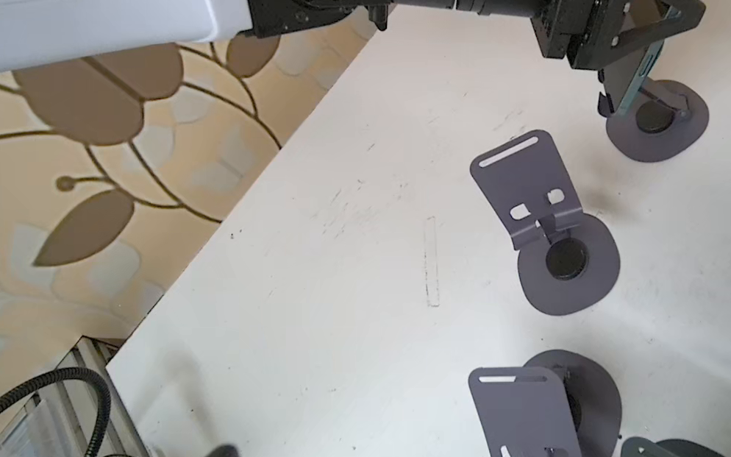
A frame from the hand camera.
dist point (118, 2) to the grey phone stand located at (659, 121): 379 millimetres
dist point (457, 272) to point (50, 201): 477 millimetres
dist point (574, 56) to point (23, 43): 265 millimetres
dist point (119, 428) to point (649, 305): 540 millimetres
estimated depth of point (118, 2): 234 millimetres
point (50, 201) vs the grey phone stand located at (659, 121) depth delta: 282 millimetres
lens-to-point (649, 305) distance: 327 millimetres
